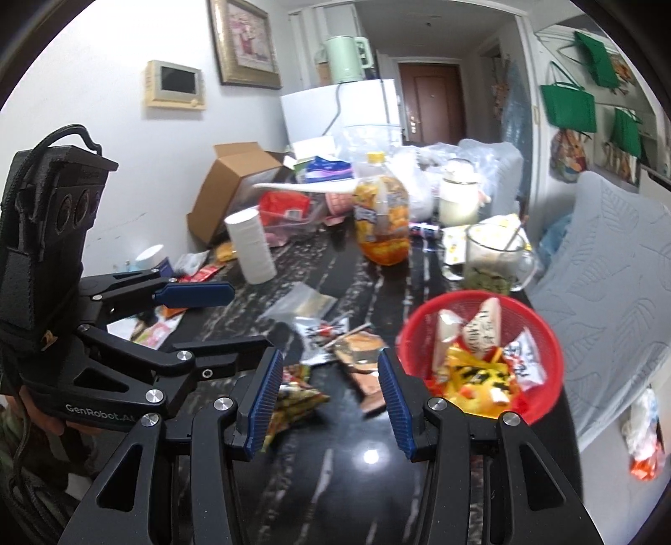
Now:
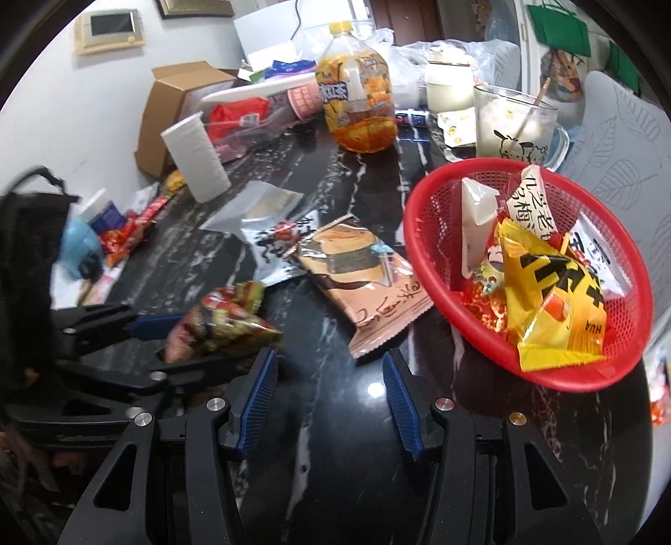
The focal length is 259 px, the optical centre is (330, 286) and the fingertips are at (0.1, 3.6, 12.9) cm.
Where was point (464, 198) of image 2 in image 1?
[439, 324]
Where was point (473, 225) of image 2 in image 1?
[442, 342]
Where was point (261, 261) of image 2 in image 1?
[308, 348]
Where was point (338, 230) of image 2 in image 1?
[360, 335]
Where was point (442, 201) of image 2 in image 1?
[428, 322]
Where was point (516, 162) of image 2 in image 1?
[485, 292]
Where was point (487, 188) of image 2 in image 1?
[455, 317]
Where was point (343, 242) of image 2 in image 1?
[363, 344]
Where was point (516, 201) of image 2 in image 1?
[469, 328]
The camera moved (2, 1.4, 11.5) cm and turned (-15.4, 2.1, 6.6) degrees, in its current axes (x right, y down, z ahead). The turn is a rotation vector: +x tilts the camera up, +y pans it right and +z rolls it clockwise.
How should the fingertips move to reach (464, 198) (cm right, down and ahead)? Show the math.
In image 1: (439, 324)
Lens distortion: too large to triangulate
Estimated depth ≈ 14.2 cm
Right of the camera ≈ 8.6 cm
Down from the camera ≈ -5.6 cm
From the fingertips = (right, down, depth) - fingertips = (8.6, -5.6, 14.2) - (0.1, 3.6, 12.9) = (8.5, -9.2, 1.3) cm
If I closed now, would that point be between the fingertips? no
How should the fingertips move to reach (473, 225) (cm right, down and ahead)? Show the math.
In image 1: (442, 342)
Lens distortion: too large to triangulate
Estimated depth ≈ 13.6 cm
Right of the camera ≈ 8.7 cm
Down from the camera ≈ -3.7 cm
From the fingertips = (right, down, depth) - fingertips = (8.7, -3.7, 13.6) - (0.1, 3.6, 12.9) = (8.6, -7.3, 0.7) cm
If I closed now, would that point be between the fingertips? no
